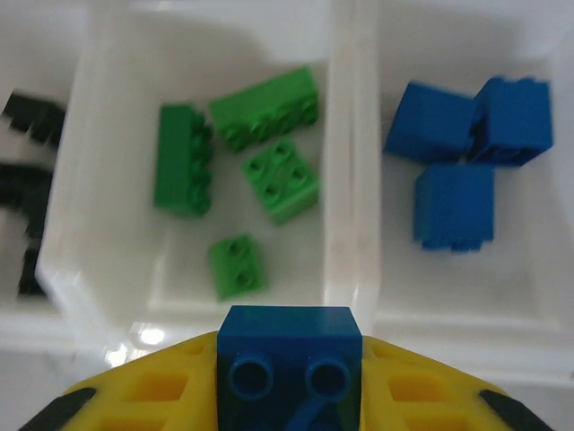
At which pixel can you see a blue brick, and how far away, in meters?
[289,364], 0.076 meters

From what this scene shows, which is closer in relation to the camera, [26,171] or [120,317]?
[120,317]

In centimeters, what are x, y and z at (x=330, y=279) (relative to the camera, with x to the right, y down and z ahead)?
(1.7, 2.3, 13.5)

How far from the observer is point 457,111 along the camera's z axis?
191 mm

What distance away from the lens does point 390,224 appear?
0.212 meters

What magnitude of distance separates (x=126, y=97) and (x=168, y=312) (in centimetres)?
12.1

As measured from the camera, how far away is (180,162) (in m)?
0.201

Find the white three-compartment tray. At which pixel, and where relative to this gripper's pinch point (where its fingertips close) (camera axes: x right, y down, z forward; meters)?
[345,189], offset (0.023, -0.048, 0.048)

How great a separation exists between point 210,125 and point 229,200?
5.2 cm

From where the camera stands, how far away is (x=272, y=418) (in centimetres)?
7.6

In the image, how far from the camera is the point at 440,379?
6.8 centimetres

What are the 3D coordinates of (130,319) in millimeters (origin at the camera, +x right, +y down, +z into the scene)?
(-78, 50, 175)

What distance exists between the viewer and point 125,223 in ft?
0.575

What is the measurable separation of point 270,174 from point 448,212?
9.3 cm

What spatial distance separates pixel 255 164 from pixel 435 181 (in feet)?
0.308

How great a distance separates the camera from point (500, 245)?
0.668ft

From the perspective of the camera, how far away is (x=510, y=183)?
0.211 meters

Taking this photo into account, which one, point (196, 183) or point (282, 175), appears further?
point (196, 183)
